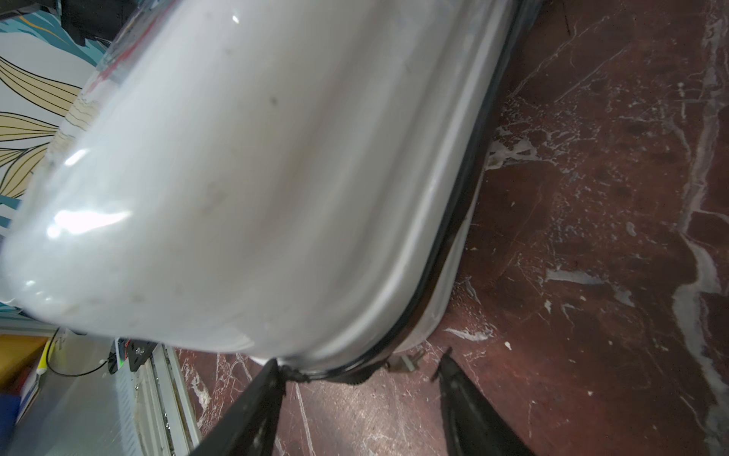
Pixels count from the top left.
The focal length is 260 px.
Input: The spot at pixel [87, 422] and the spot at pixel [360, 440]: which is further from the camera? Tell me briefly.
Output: The spot at pixel [87, 422] is the farther one.
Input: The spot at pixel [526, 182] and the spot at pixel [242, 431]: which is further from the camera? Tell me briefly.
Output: The spot at pixel [526, 182] is the farther one.
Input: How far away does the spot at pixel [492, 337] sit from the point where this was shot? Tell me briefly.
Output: 203 millimetres.
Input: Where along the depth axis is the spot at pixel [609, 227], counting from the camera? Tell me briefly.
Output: That's 191 millimetres.
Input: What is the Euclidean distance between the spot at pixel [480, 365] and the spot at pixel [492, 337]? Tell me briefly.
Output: Around 22 millimetres, point to point.
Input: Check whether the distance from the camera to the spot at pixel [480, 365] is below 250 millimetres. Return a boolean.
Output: True
